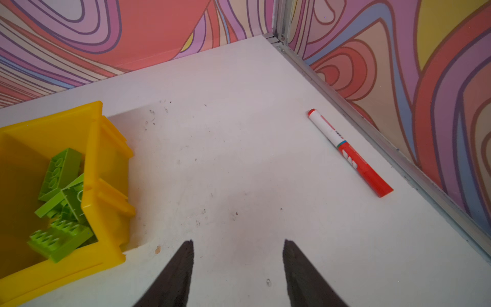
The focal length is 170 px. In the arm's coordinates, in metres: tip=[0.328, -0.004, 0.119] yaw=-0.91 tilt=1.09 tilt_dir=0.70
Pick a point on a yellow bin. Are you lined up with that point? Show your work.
Yellow bin: at (111, 170)
Going straight down, the gripper lands at: (243, 267)
Offset right in the picture ~ -0.154 m
Offset up in the picture ~ 0.093 m
Picture right, in the arm's axes = (cos(yaw), sin(yaw)) = (cos(-0.91), sin(-0.91)) = (0.614, -0.790)
Picture up, in the arm's axes = (-sin(yaw), cos(yaw)) = (0.790, 0.614)
Move = offset right * picture right + offset up * picture up = -0.154 * (0.614, -0.790) + 0.093 * (0.790, 0.614) = (-0.021, 0.179) m
New position = tip + move = (0.328, -0.004) + (-0.021, 0.179) = (0.307, 0.175) m
Length of the move = sqrt((-0.021)**2 + 0.179**2) = 0.180 m
Lined up (within 0.02 m)? 0.180 >= 0.02, so no
